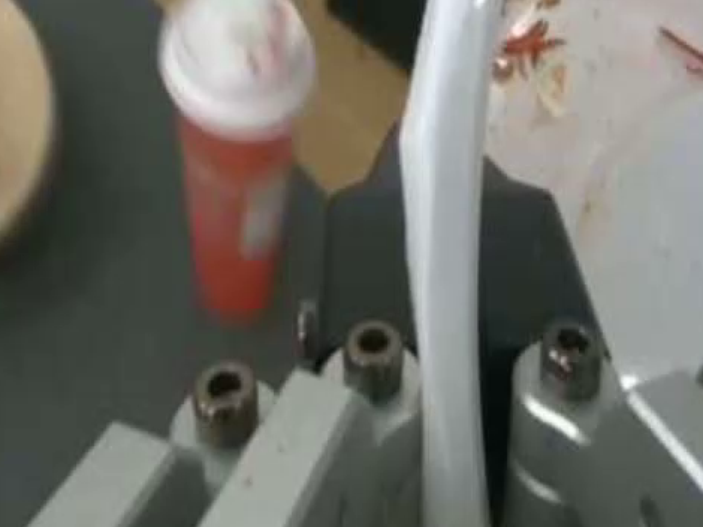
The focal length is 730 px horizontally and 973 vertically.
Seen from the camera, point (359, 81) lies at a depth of 692 mm.
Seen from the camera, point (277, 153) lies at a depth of 428 mm.
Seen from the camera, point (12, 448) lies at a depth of 490 mm.
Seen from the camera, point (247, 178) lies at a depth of 430 mm.
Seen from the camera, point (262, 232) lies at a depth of 478 mm.
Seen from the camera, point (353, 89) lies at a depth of 687 mm.
